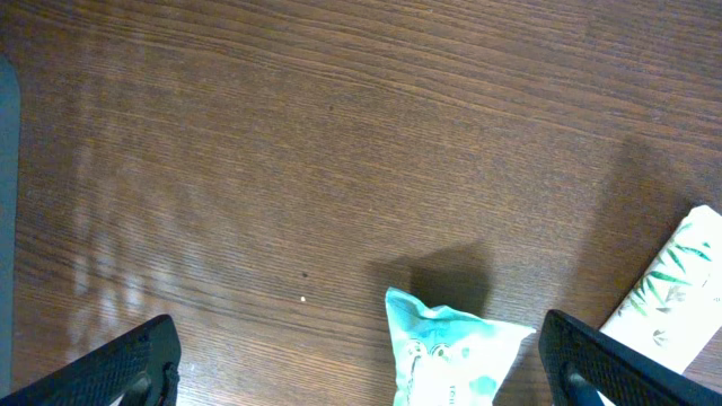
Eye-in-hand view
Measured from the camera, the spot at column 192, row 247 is 0.241 metres away.
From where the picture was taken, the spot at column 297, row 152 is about 0.227 metres away.
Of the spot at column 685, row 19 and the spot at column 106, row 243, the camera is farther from the spot at column 106, row 243.
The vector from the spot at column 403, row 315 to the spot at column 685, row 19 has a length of 0.225 metres.
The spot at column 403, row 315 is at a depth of 0.210 metres.
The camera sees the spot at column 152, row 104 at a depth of 0.230 metres.
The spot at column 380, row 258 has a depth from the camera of 0.232 metres.
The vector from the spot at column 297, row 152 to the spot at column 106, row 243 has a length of 0.146 metres.
